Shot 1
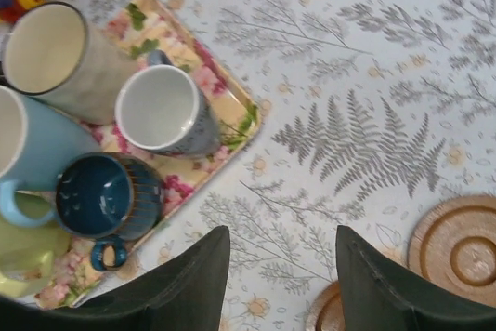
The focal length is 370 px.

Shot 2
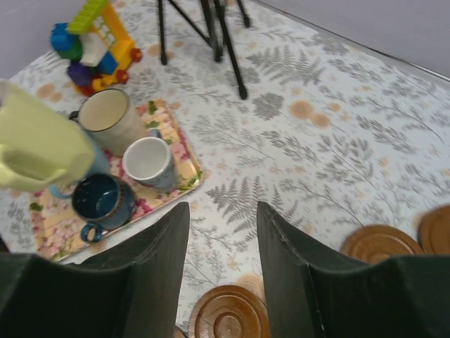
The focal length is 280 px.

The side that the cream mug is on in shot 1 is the left.
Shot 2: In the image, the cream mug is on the left.
